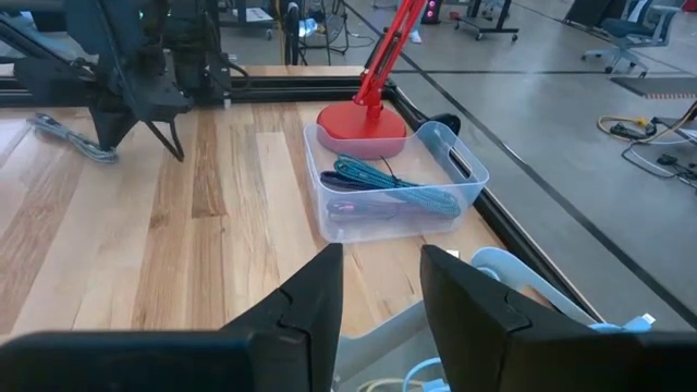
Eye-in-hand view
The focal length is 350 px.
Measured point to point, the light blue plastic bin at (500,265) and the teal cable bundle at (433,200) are 4.0 in apart.
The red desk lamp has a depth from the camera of 22.5 in.
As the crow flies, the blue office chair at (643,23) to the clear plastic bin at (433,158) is 192.1 in.
